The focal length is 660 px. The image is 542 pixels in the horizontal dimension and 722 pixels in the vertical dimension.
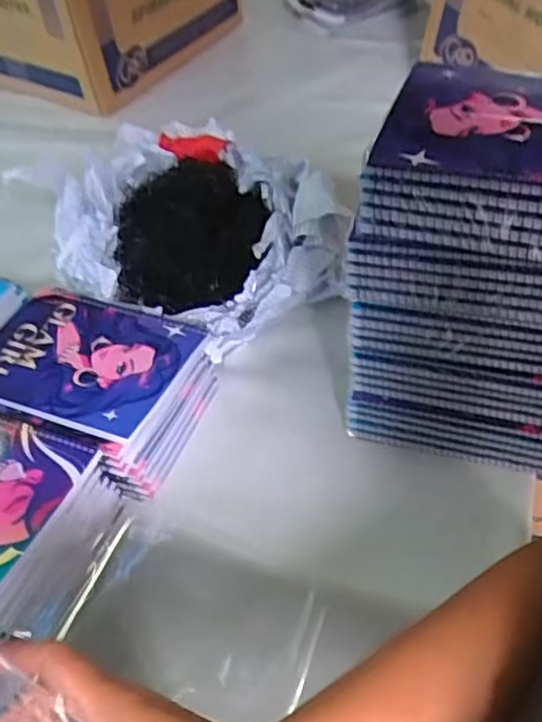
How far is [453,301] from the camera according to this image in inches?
19.35

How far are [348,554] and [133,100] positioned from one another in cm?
89.3

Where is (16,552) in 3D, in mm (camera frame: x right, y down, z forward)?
(-189, 144, 493)

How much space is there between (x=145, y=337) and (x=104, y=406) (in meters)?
0.088

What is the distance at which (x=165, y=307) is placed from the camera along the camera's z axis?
71.9 centimetres

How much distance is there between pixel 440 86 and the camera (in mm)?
494

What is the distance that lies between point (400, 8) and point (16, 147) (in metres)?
0.791

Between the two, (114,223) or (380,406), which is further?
(114,223)

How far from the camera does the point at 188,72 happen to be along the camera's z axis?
114.1 centimetres

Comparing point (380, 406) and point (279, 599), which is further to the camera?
point (380, 406)

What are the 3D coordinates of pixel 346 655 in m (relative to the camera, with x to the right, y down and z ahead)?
(0.060, 0.233, 0.496)

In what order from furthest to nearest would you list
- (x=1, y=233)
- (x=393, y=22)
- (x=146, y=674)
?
(x=393, y=22) → (x=1, y=233) → (x=146, y=674)

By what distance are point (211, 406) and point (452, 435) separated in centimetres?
23.9

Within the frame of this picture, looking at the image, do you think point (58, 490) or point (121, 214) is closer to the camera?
point (58, 490)

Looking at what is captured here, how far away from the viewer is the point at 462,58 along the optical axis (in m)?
1.012

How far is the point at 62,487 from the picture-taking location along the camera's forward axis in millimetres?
531

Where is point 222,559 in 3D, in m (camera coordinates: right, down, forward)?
(-0.042, 0.172, 0.555)

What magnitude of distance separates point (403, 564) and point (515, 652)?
9.27 inches

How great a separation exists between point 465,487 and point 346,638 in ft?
0.604

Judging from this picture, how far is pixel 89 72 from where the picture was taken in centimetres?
110.4

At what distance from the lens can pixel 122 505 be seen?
597mm

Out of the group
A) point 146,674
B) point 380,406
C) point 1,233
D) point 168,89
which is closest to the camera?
point 146,674

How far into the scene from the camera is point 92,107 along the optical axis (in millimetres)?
1162
